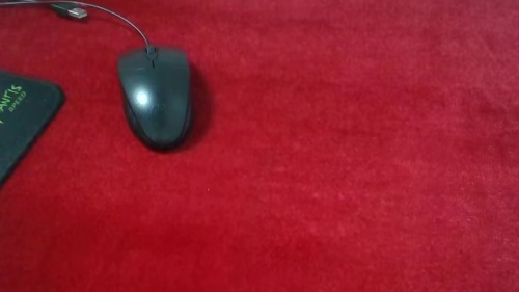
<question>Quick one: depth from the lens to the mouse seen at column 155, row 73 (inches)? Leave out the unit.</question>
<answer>19.1</answer>
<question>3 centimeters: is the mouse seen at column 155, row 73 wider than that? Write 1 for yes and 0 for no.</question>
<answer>1</answer>
